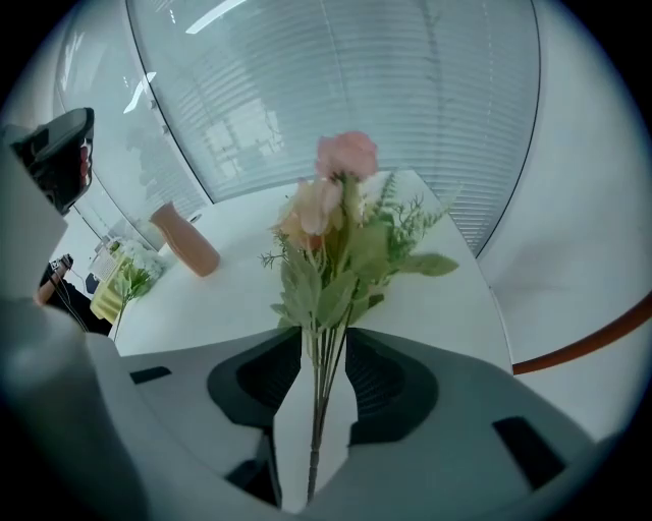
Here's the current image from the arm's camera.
does the spot at pixel [340, 115] sit closer to the lens than the pinkish vase seen at [185, 242] does
Write 1 for yes and 0 for no. -> 0
How much distance lies between the spot at pixel [194, 268] and the spot at pixel [312, 158], point to point (centimetres)? -> 37.3
Could you estimate how far the spot at pixel [224, 175] is from the camera (centimetres)? -> 43.0
